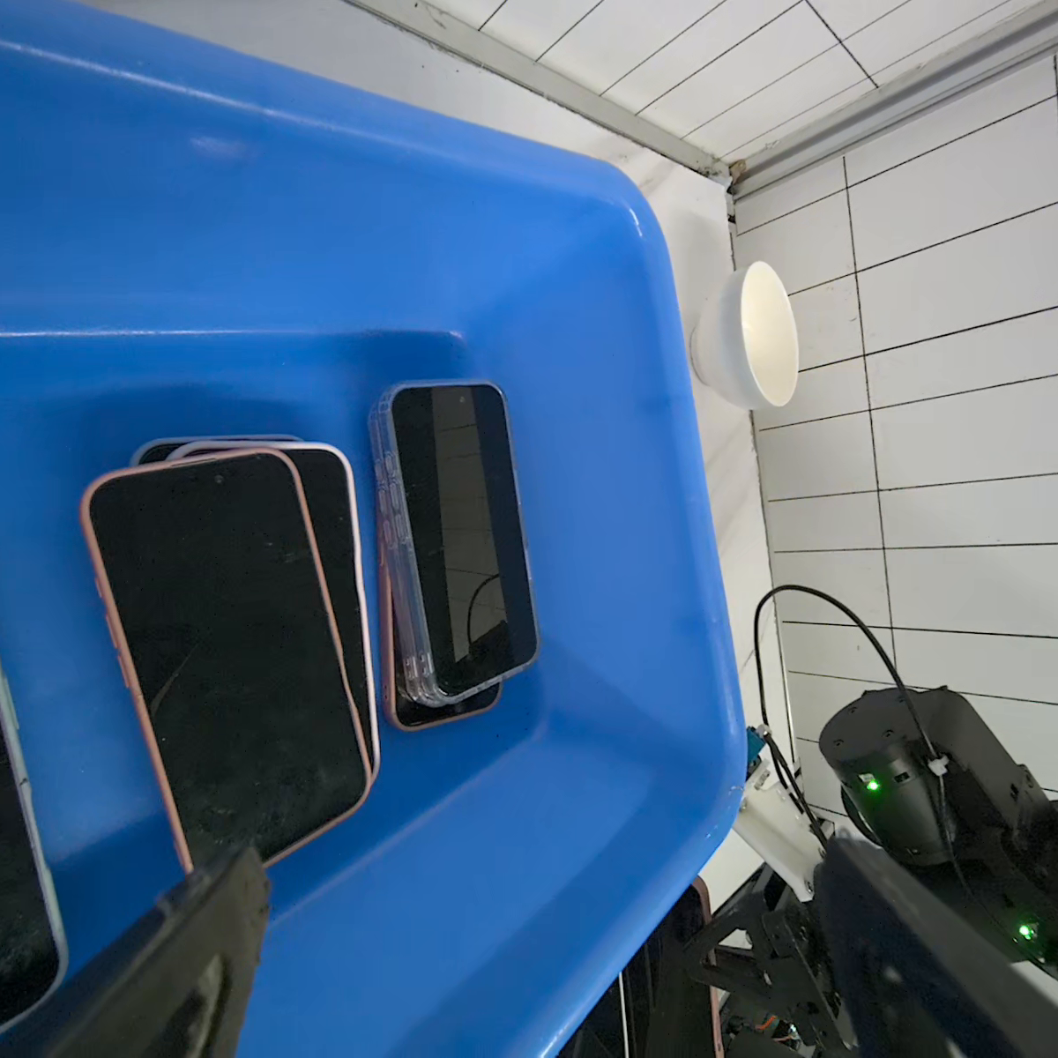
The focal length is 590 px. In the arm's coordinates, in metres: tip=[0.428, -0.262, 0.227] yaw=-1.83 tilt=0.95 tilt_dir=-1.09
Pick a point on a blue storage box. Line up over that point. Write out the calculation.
Blue storage box: at (28, 236)
Where the gripper would land: (180, 721)
Gap right in the image ≈ -0.056 m
Gap up in the image ≈ 0.135 m
Image right, in the arm's axes = (cos(yaw), sin(yaw)) = (cos(-1.83), sin(-1.83)) = (-0.256, -0.967)
Image up, in the arm's axes = (-sin(yaw), cos(yaw)) = (0.967, -0.256)
Move = gap right * image right + gap up * image up = -0.056 * (-0.256, -0.967) + 0.135 * (0.967, -0.256) = (0.145, 0.020) m
Goal = tip + move = (0.428, -0.262) + (0.145, 0.020) = (0.573, -0.242) m
Length of the move = sqrt(0.145^2 + 0.020^2) = 0.146 m
Lined up already (within 0.02 m)? 0.146 >= 0.02, so no
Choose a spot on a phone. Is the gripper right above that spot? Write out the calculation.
Phone: at (198, 531)
Where the gripper would land: (180, 721)
Gap right in the image ≈ 0.002 m
Gap up in the image ≈ 0.065 m
Image right, in the arm's axes = (cos(yaw), sin(yaw)) = (cos(-1.83), sin(-1.83)) = (-0.256, -0.967)
Image up, in the arm's axes = (-sin(yaw), cos(yaw)) = (0.967, -0.256)
Move = gap right * image right + gap up * image up = 0.002 * (-0.256, -0.967) + 0.065 * (0.967, -0.256) = (0.062, -0.019) m
Goal = tip + move = (0.428, -0.262) + (0.062, -0.019) = (0.490, -0.281) m
Length of the move = sqrt(0.062^2 + (-0.019)^2) = 0.065 m
Lined up (within 0.02 m)? 0.065 >= 0.02, so no
